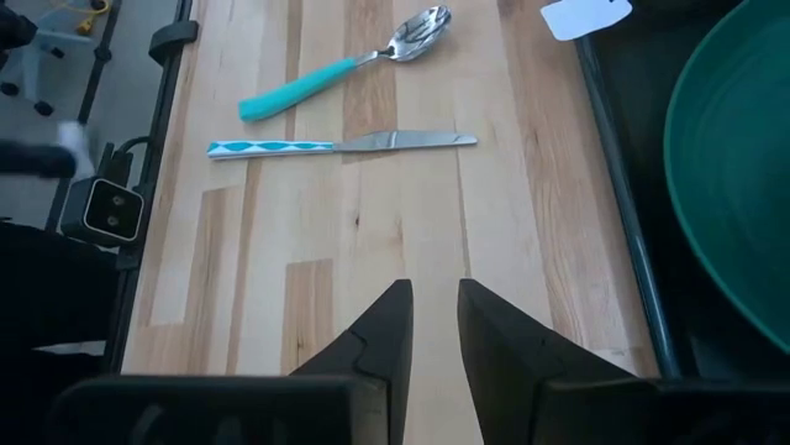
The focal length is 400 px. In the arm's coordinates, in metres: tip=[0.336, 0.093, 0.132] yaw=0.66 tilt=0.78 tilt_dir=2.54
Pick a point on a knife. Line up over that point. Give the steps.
Knife: at (399, 140)
Going straight down, the gripper lands at: (484, 343)
Offset right in the picture ≈ -0.051 m
Offset up in the picture ≈ 0.148 m
Picture right, in the arm's axes = (cos(yaw), sin(yaw)) = (cos(0.66), sin(0.66)) = (0.790, 0.613)
Picture up, in the arm's axes = (-sin(yaw), cos(yaw)) = (-0.613, 0.790)
Move = offset right × picture right + offset up × picture up = -0.051 × (0.790, 0.613) + 0.148 × (-0.613, 0.790) = (-0.131, 0.086) m
Target = tip + move = (0.336, 0.093) + (-0.131, 0.086) = (0.205, 0.179) m
Length of the move = √((-0.131)² + 0.086²) = 0.157 m
Already lined up (within 0.02 m)? 0.157 ≥ 0.02, so no
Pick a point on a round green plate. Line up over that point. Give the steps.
Round green plate: at (728, 116)
Going straight down, the gripper lands at: (484, 343)
Offset right in the picture ≈ 0.150 m
Offset up in the picture ≈ 0.120 m
Picture right, in the arm's axes = (cos(yaw), sin(yaw)) = (cos(0.66), sin(0.66)) = (0.790, 0.613)
Picture up, in the arm's axes = (-sin(yaw), cos(yaw)) = (-0.613, 0.790)
Move = offset right × picture right + offset up × picture up = 0.150 × (0.790, 0.613) + 0.120 × (-0.613, 0.790) = (0.045, 0.187) m
Target = tip + move = (0.336, 0.093) + (0.045, 0.187) = (0.381, 0.280) m
Length of the move = √(0.045² + 0.187²) = 0.192 m
Already lined up (within 0.02 m)? 0.192 ≥ 0.02, so no
